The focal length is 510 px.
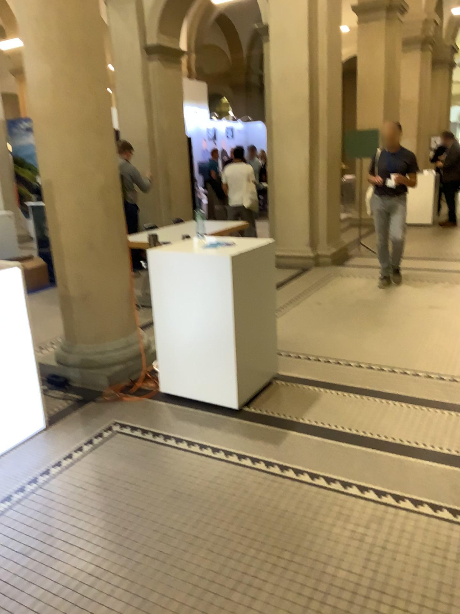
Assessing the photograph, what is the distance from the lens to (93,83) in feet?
10.9

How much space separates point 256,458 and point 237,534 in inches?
22.6

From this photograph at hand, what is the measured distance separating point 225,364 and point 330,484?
987mm

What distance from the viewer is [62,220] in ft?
11.4

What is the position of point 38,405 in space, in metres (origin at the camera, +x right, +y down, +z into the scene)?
(-1.14, 0.59, 3.04)

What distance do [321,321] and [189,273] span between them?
206 cm

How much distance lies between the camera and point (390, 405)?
10.5 feet

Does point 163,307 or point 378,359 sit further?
point 378,359

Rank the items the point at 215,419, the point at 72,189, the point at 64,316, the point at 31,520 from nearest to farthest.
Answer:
the point at 31,520, the point at 215,419, the point at 72,189, the point at 64,316

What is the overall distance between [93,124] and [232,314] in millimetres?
1585

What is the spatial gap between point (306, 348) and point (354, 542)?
2174 millimetres

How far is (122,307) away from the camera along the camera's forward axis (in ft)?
12.5

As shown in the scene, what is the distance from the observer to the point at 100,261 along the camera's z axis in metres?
3.61

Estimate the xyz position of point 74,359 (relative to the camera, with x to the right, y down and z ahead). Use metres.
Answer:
(-1.14, 0.40, 3.72)

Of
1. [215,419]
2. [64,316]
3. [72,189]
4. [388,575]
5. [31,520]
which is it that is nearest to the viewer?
[388,575]

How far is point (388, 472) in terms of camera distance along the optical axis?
8.20 feet

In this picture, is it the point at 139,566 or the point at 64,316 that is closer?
the point at 139,566

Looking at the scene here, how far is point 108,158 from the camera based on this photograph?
11.5ft

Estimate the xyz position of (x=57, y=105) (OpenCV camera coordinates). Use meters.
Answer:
(-1.11, -1.28, 3.27)

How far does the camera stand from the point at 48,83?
3.24 m

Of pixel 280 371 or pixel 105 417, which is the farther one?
pixel 280 371

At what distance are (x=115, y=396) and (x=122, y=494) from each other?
1.12m

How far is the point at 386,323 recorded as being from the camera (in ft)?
15.2
